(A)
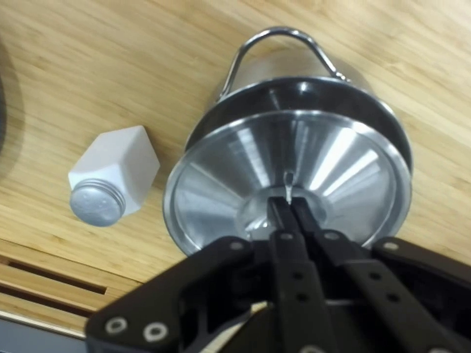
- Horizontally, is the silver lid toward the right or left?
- Left.
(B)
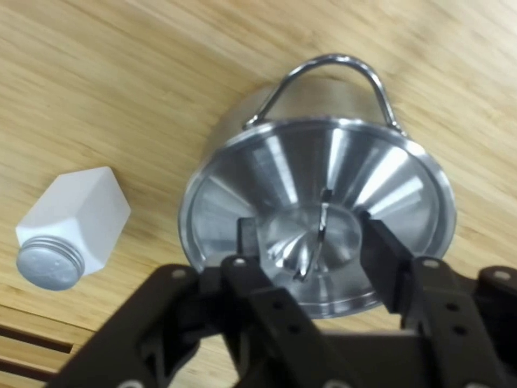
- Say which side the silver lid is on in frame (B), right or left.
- Left.
